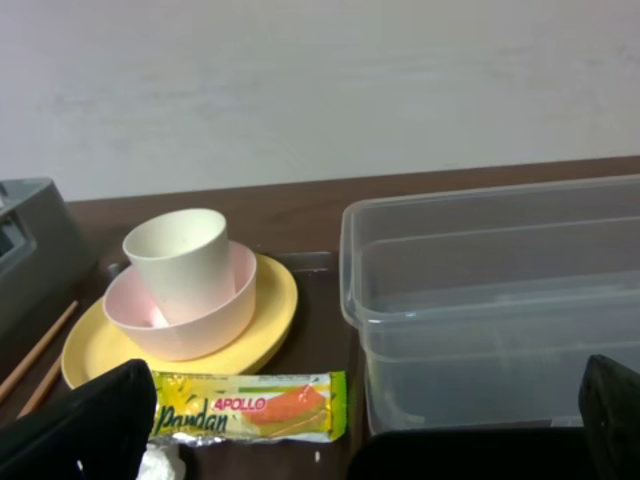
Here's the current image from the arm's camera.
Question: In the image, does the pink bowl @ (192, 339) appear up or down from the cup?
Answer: down

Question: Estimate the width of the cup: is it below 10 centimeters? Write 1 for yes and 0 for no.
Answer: 1

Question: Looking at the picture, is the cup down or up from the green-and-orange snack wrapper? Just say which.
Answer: up

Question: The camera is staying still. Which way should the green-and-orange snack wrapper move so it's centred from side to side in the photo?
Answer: right

